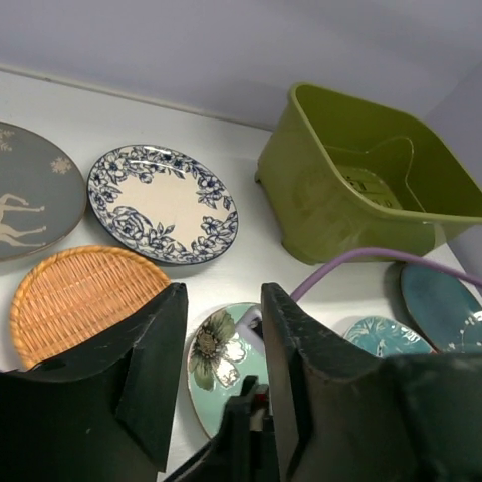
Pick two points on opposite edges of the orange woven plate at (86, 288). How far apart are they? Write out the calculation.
True size ≈ 15.7 cm
Edge pixels: (11, 330), (141, 257)
Size in the image = sqrt((141 - 11)^2 + (330 - 257)^2) = 149 px
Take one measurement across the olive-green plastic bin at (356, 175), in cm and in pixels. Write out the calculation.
True size ≈ 35.4 cm
Edge pixels: (260, 158), (473, 224)
Size in the image = sqrt((473 - 260)^2 + (224 - 158)^2) = 223 px
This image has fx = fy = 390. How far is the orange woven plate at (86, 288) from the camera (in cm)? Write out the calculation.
Depth = focal length * true size / size in the image = 390 * 15.7 / 149 = 41.1 cm
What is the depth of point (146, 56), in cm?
65.1
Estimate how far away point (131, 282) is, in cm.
45.4
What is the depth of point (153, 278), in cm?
46.5
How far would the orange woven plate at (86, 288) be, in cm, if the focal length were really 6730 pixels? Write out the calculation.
Depth = focal length * true size / size in the image = 6730 * 15.7 / 149 = 709.1 cm
